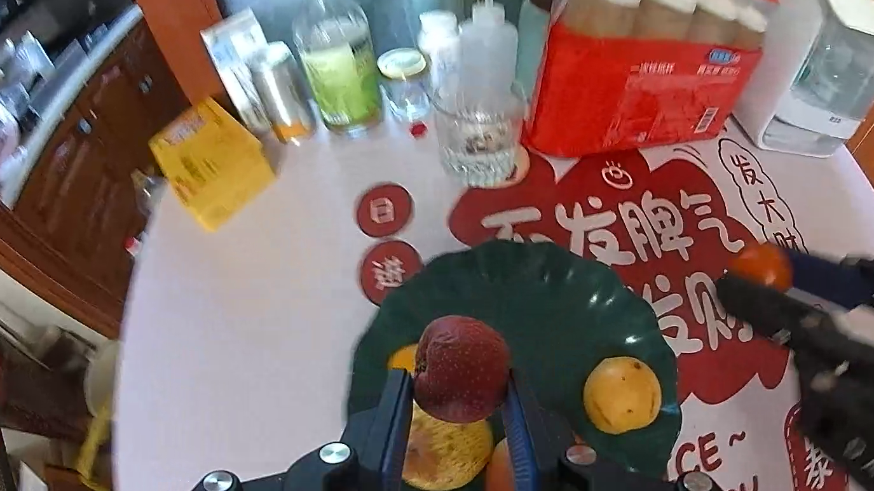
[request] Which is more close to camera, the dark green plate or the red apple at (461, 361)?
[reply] That would be the red apple.
